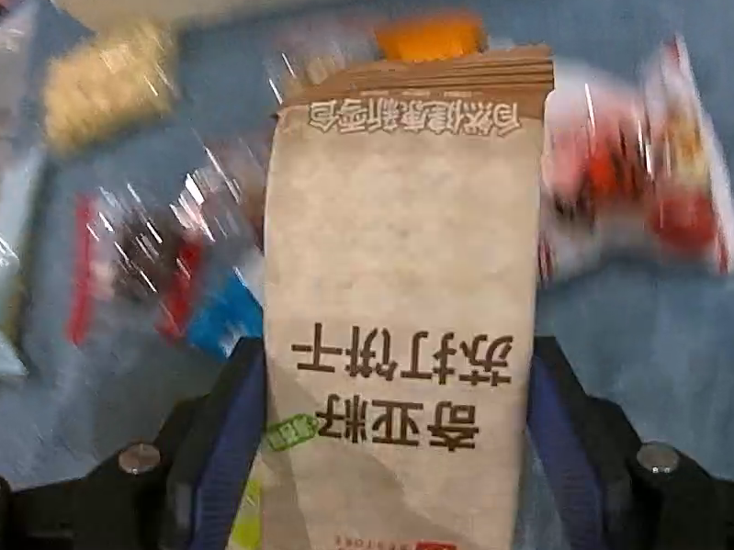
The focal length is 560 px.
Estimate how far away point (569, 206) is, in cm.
20.4
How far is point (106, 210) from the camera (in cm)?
29.2
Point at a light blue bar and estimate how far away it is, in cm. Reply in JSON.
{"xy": [3, 267], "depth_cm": 25.3}
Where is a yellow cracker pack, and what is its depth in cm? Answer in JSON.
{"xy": [110, 93], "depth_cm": 29.2}
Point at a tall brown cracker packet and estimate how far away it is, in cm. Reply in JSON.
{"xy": [402, 331], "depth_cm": 11.0}
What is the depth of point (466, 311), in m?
0.109
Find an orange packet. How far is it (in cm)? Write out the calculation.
Pixel: (426, 37)
Edge pixels: (377, 46), (484, 31)
Apparent size = sqrt((484 - 377)^2 + (46 - 31)^2) = 108 px
Physical size: about 5.4 cm
Distance from the camera = focal length * physical size / apparent size = 560 * 5.4 / 108 = 28.0 cm
